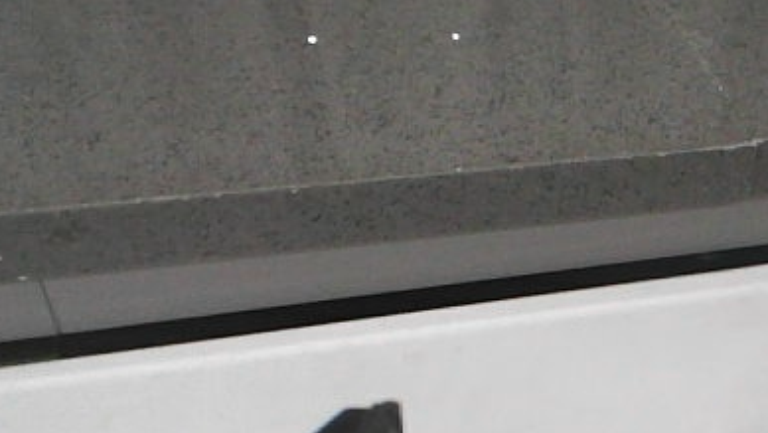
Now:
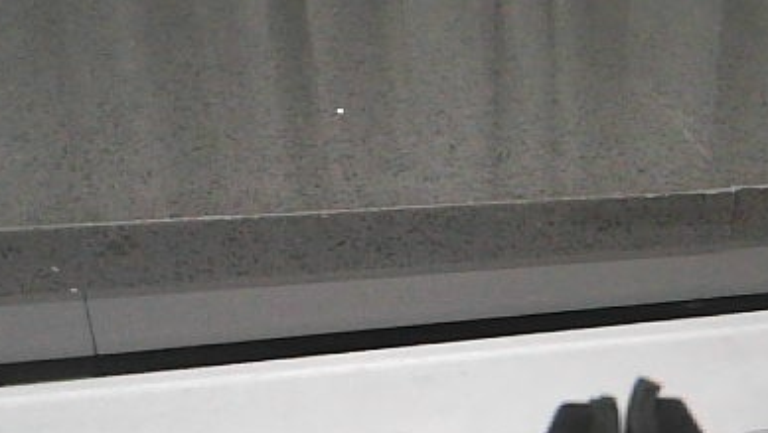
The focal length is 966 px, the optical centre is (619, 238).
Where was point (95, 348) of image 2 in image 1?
[57, 328]
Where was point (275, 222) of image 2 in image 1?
[239, 200]
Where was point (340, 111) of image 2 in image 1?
[313, 40]
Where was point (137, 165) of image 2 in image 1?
[83, 123]
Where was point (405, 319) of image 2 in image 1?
[393, 288]
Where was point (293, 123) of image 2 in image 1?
[259, 58]
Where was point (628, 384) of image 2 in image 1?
[637, 360]
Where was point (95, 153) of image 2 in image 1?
[37, 107]
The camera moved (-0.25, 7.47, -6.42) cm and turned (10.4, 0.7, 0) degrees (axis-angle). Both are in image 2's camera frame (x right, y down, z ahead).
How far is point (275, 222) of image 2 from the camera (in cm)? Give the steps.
Same point in image 1: (239, 200)
Lens distortion: small
Corrected for the turn = (239, 200) rotated by (-10.4, -0.7, 0) degrees = (222, 377)
Disparity in y = 377 - 222 = 155 px
Pixels from centre = 377 - 238 = 139 px
Depth = (focal length × move down - pixels from centre × move ahead) / disparity = (966 × 7.47 - 139 × (-6.42)) / 155 = (7216.02 - (-892.38)) / 155 = 8108.4 / 155 = 52.3 cm
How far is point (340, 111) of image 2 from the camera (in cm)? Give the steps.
Same point in image 1: (313, 40)
Lens distortion: small
Corrected for the turn = (313, 40) rotated by (-10.4, -0.7, 0) degrees = (306, 218)
Disparity in y = 218 - 111 = 107 px
Pixels from centre = 218 - 238 = -20 px
Depth = (focal length × move down - pixels from centre × move ahead) / disparity = (966 × 7.47 - (-20) × (-6.42)) / 107 = (7216.02 - 128.4) / 107 = 7087.62 / 107 = 66.2 cm
